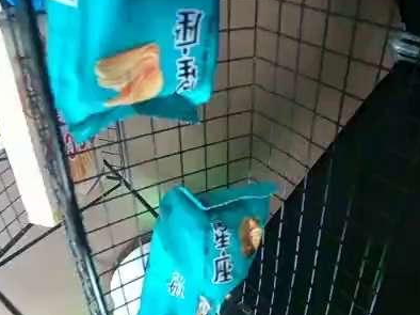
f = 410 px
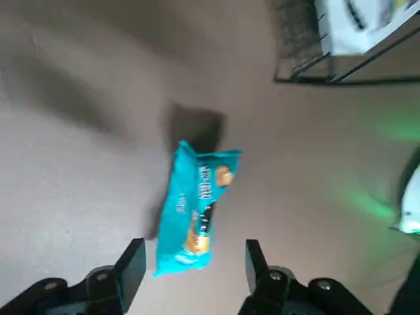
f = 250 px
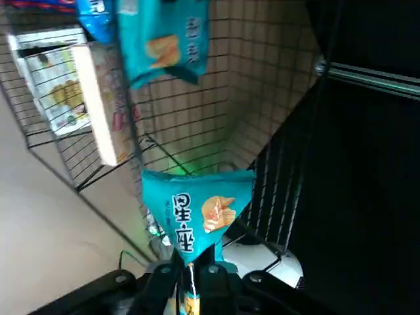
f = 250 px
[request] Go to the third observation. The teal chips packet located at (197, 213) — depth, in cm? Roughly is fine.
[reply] about 12 cm
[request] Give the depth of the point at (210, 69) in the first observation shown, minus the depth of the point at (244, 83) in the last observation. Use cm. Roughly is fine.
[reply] -55 cm
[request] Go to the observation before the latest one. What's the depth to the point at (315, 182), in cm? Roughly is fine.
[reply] about 31 cm
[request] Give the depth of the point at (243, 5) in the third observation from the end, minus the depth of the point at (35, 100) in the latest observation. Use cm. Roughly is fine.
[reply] 20 cm
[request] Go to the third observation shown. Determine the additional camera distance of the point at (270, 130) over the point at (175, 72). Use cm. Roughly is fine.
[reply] about 70 cm
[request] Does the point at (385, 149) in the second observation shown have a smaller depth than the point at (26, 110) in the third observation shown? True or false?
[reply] true
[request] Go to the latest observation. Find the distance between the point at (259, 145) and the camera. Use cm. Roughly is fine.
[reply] about 85 cm
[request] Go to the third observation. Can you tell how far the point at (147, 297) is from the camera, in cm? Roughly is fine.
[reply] about 8 cm
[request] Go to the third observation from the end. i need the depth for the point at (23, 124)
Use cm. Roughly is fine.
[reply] about 29 cm
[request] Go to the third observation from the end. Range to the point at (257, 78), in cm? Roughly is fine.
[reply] about 67 cm
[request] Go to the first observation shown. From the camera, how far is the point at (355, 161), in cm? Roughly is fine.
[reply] about 81 cm
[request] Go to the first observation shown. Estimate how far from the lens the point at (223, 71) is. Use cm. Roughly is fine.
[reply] about 63 cm
